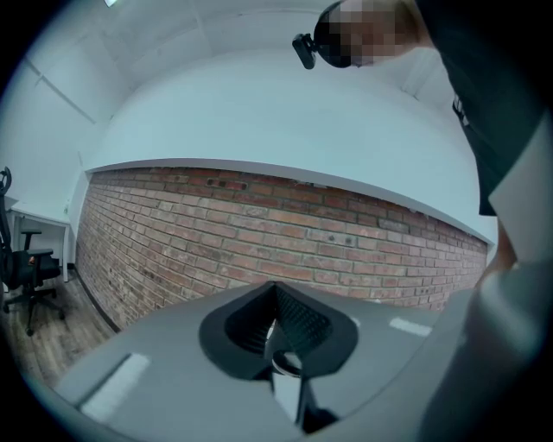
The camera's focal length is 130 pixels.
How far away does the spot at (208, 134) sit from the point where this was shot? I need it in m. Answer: The spot at (208, 134) has a depth from the camera of 0.517 metres.
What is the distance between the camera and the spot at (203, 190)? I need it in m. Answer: The z-distance from the camera to the spot at (203, 190) is 0.616 metres.
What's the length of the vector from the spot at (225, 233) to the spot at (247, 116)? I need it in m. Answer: The actual distance between the spot at (225, 233) and the spot at (247, 116) is close to 0.568 metres.
